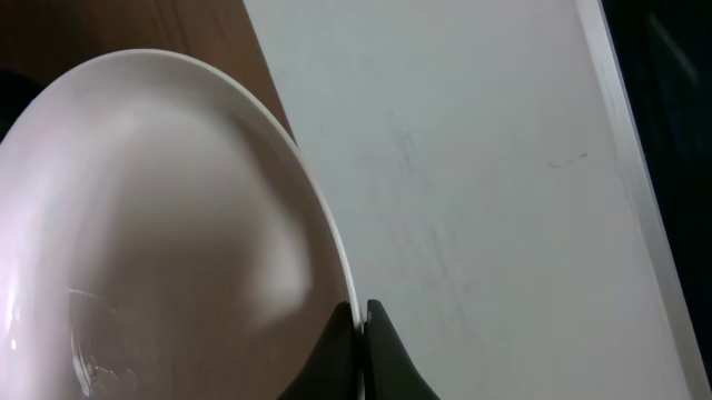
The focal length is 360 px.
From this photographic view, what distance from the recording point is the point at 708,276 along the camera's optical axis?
1.233 feet

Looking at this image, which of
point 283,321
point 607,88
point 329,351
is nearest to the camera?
point 329,351

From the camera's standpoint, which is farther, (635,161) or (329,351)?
(635,161)

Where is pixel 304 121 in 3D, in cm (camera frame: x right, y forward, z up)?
(-6.6, 48.9, 10.4)

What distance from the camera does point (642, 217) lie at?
37.5 centimetres

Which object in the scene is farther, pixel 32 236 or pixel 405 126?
pixel 405 126

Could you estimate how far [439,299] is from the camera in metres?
0.470

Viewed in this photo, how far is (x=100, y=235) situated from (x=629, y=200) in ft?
1.493

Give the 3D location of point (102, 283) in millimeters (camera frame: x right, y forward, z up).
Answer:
(-102, 146, -35)

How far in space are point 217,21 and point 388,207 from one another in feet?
1.027

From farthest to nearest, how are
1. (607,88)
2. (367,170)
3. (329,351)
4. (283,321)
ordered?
(367,170) > (607,88) > (283,321) > (329,351)

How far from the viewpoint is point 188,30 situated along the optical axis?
1.290ft

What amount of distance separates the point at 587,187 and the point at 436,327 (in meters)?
0.250

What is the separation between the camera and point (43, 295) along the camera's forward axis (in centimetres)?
14.4

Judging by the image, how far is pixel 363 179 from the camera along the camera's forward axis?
47.5 centimetres

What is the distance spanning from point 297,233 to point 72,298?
0.100 m

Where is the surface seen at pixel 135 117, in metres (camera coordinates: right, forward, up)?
(-0.084, 0.139, 0.032)

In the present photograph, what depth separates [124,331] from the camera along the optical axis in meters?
0.142

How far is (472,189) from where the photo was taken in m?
0.427

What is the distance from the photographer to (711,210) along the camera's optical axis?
36.4 cm

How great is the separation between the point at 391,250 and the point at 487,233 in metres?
0.125

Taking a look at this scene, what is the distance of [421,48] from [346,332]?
0.403m

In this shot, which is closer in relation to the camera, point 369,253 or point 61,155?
point 61,155
